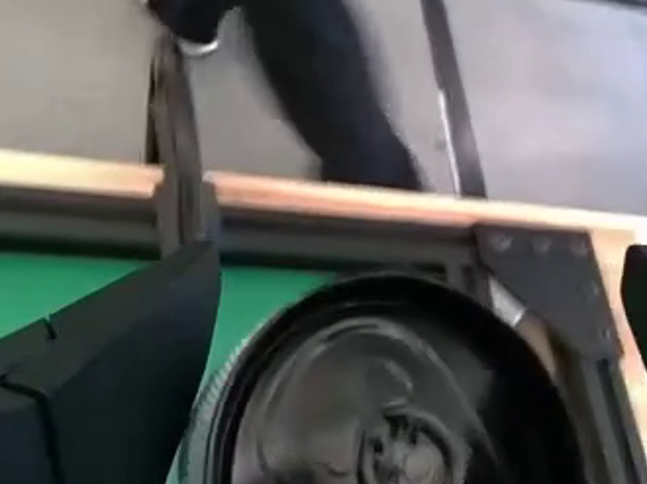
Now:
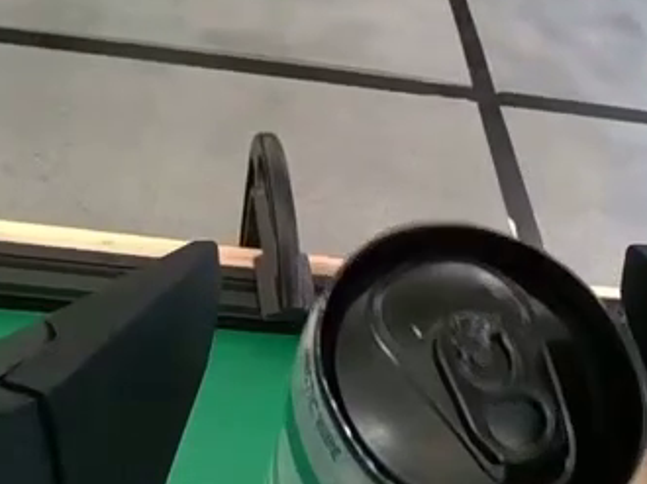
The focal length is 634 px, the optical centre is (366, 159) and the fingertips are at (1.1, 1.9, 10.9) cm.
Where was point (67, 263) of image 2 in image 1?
out of view
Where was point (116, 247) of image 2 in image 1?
out of view
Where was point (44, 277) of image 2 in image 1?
out of view
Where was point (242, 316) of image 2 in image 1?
[140, 250]
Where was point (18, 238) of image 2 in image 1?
out of view
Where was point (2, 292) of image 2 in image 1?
out of view
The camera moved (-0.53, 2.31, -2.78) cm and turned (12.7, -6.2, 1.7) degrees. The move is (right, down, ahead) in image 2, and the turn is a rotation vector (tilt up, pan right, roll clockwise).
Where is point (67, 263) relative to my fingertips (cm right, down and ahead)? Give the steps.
Same point in image 1: out of view, so can't triangulate
Depth by eye ≈ 24.9 cm
Right of the camera ≈ -11.9 cm
Down from the camera ≈ 4.1 cm
From the fingertips = (right, down, depth) - fingertips = (-11.9, 4.1, 24.9) - (1.1, 1.9, 10.9) = (-13.0, 2.2, 14.0) cm
Is that point where the fingertips would close? no
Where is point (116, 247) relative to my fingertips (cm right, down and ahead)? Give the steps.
Same point in image 1: out of view, so can't triangulate
Depth by eye ≈ 25.6 cm
Right of the camera = (x - centre x) · depth / focal length = (116 - 366) · 25.6 / 634 = -10.1 cm
Down from the camera = (y - centre y) · depth / focal length = (247 - 159) · 25.6 / 634 = 3.6 cm
From the fingertips = (right, down, depth) - fingertips = (-10.1, 3.6, 25.6) - (1.1, 1.9, 10.9) = (-11.2, 1.7, 14.7) cm
Is that point where the fingertips would close? no
